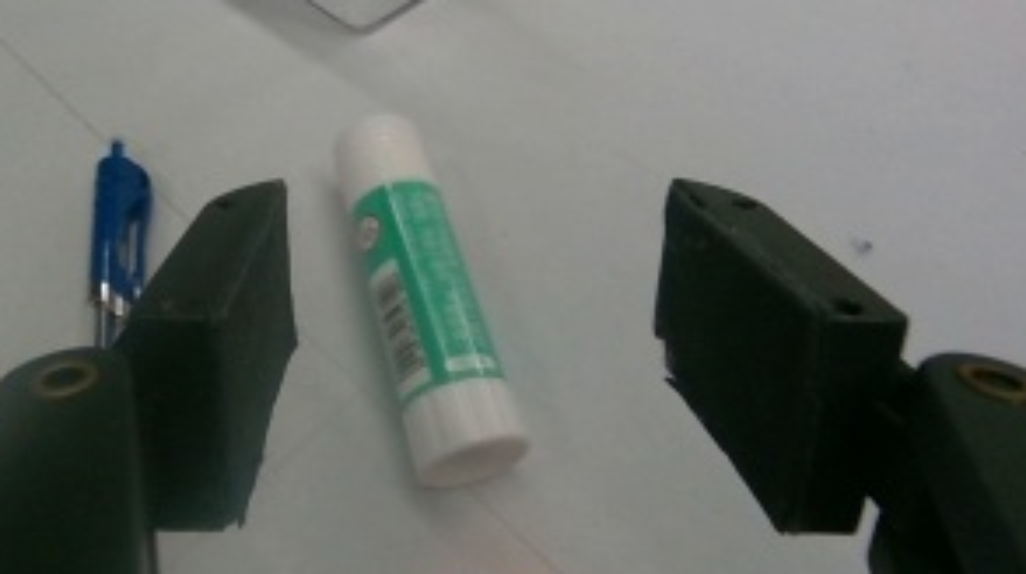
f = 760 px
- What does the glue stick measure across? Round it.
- Approx. 2 cm.
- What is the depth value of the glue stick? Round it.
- Approx. 16 cm.
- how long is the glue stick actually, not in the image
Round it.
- Approx. 10 cm.
